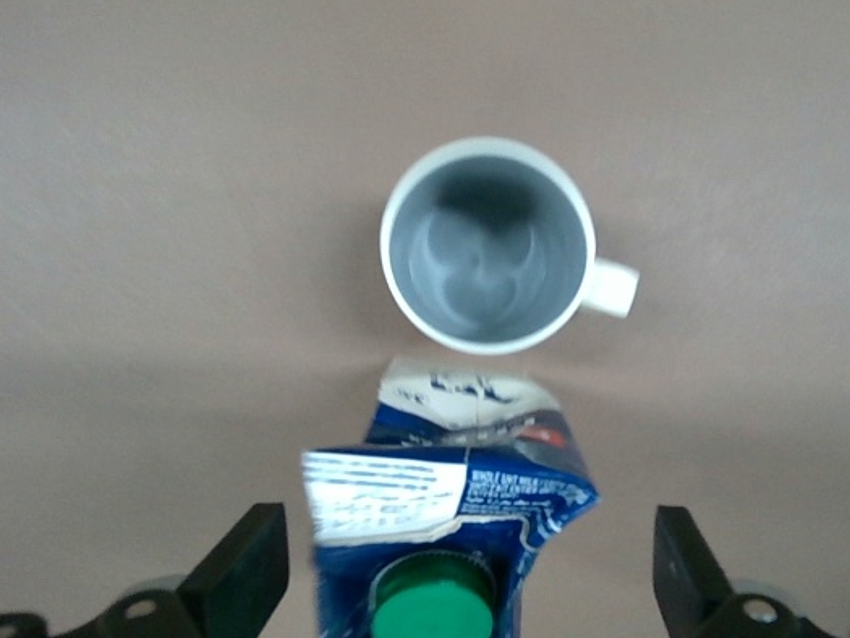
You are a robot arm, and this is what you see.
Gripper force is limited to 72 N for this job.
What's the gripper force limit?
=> 72 N
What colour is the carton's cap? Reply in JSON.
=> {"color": "green"}
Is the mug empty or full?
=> The mug is empty.
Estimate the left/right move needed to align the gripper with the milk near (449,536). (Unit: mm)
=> 6 mm left
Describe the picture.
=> A white mug and a blue and white carton with a screw cap are seen from above on a plain beige surface, with two black gripper fingers at the bottom edge.
